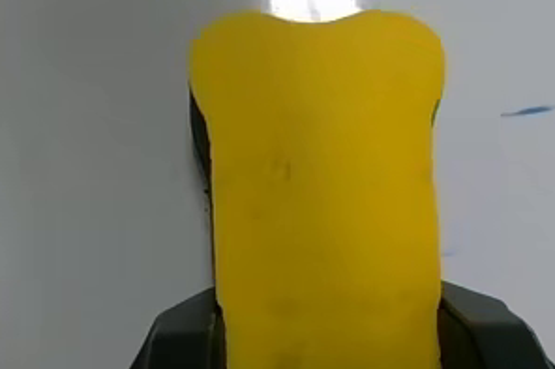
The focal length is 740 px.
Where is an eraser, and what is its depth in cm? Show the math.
Position in the image: (321, 287)
Edges: (215, 268), (440, 265)
Apparent size = √((440 - 215)² + (268 - 265)²) = 225 px
Physical size ≈ 2.7 cm
Distance from the camera = focal length × physical size / apparent size = 740 × 2.7 / 225 = 8.9 cm
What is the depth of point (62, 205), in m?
0.113
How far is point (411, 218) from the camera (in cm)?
9.2
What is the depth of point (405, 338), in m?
0.087
